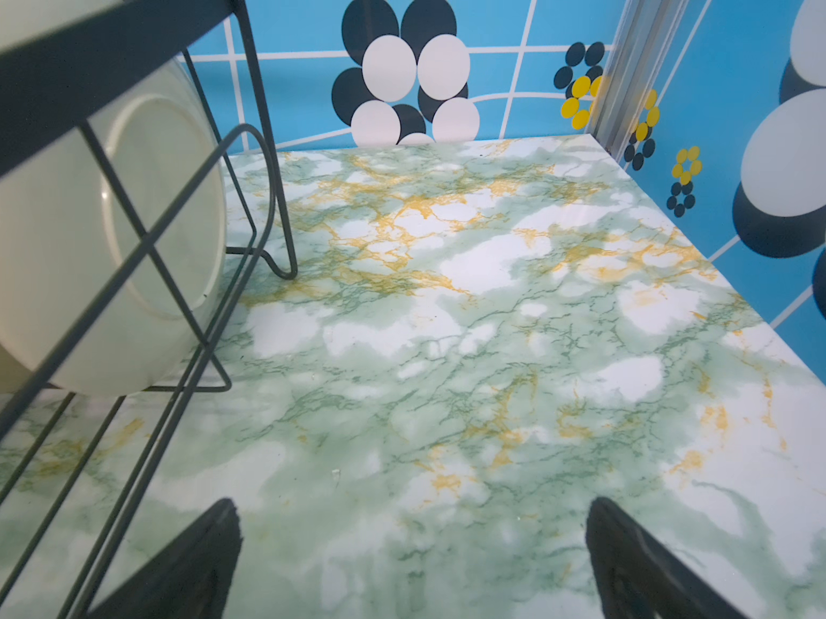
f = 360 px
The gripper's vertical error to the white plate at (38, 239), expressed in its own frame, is 5.8 cm up.
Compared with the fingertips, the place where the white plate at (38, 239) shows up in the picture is higher.
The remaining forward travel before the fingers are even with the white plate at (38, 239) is 4.3 cm.
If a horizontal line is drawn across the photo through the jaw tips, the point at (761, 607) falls below it.
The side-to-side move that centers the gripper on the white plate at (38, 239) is 10.8 cm to the left.
